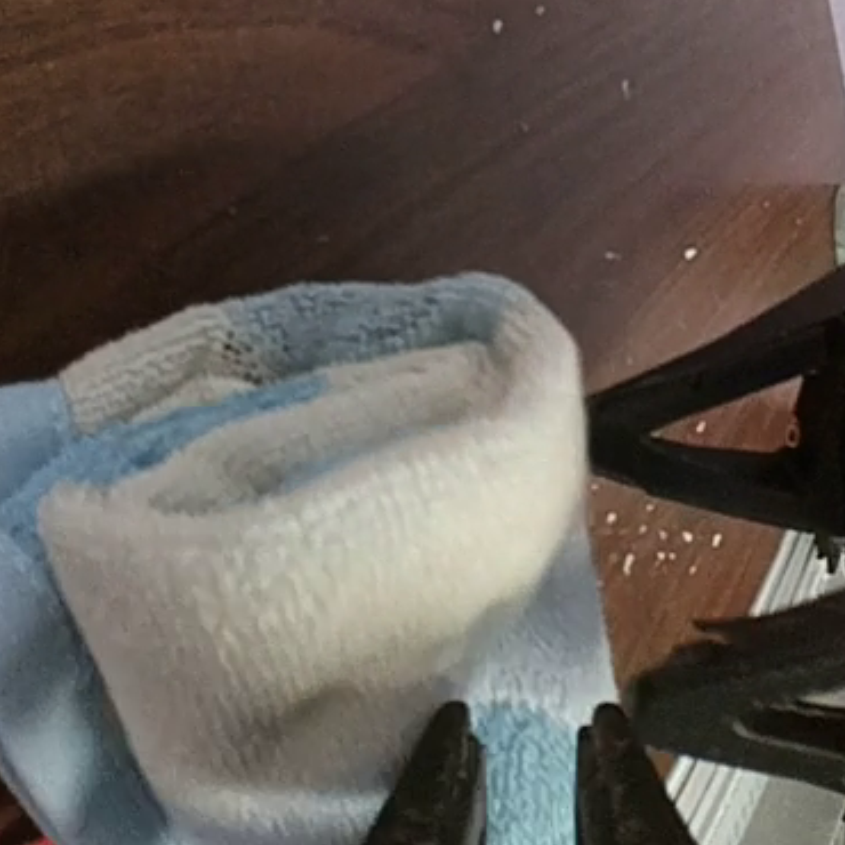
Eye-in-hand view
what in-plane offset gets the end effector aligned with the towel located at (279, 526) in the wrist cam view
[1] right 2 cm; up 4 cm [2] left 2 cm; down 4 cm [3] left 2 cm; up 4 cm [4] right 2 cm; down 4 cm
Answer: [3]
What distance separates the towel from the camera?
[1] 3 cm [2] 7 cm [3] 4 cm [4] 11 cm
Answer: [2]
